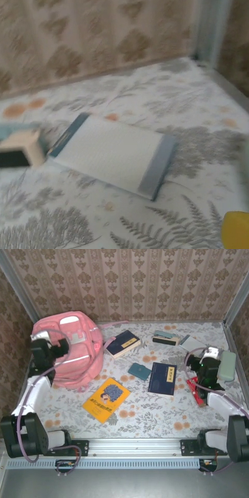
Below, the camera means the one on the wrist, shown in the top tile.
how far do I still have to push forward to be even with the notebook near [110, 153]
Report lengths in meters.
about 0.201 meters
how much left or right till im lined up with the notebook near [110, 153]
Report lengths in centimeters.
right by 1.4 centimeters
